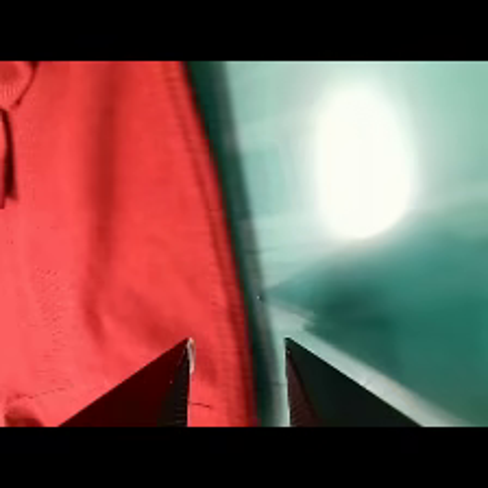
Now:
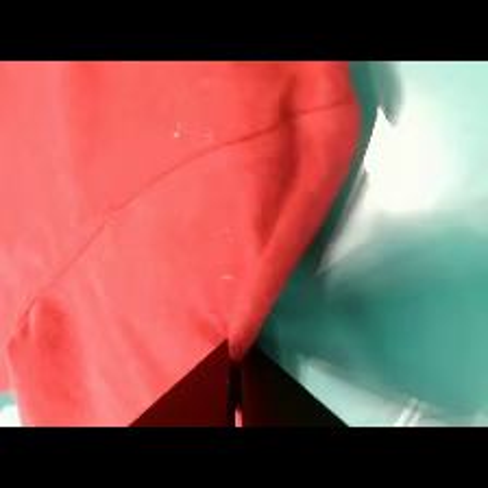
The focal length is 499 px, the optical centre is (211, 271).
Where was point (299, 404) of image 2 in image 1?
on the gripper
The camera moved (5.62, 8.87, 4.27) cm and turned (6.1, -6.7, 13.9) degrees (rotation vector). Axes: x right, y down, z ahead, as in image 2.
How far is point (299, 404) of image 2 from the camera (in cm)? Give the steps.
Match in image 1: it moves with the camera, so can't triangulate
Depth by eye ≈ 13.5 cm
